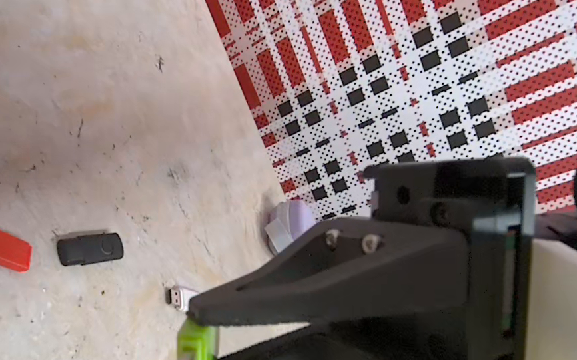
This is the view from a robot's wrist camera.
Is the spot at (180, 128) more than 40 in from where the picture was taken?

No

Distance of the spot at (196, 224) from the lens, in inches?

Around 17.2 in

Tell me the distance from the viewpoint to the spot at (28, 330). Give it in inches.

Around 8.9 in

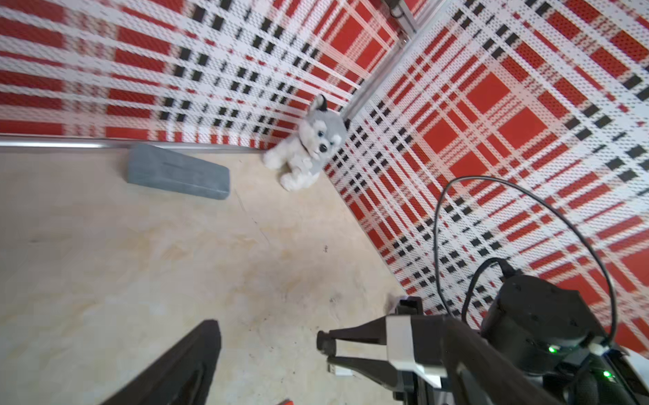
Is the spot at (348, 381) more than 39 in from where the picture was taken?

No

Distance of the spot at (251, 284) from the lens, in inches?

Around 16.5 in

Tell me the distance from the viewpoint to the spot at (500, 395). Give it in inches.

Around 2.5 in

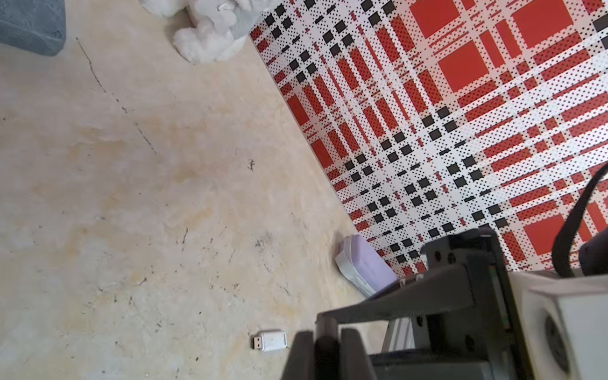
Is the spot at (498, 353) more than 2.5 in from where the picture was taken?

Yes

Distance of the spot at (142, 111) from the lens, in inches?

Around 15.5 in

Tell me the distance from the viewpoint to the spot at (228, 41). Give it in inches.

Around 19.0 in

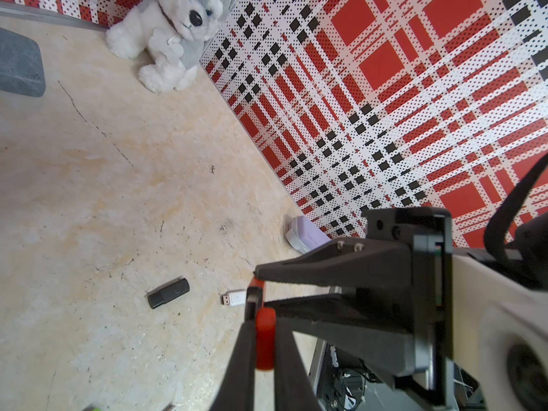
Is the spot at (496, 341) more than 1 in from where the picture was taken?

Yes

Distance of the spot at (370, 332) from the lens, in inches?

Around 4.8 in

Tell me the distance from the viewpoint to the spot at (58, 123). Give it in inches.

Around 11.5 in

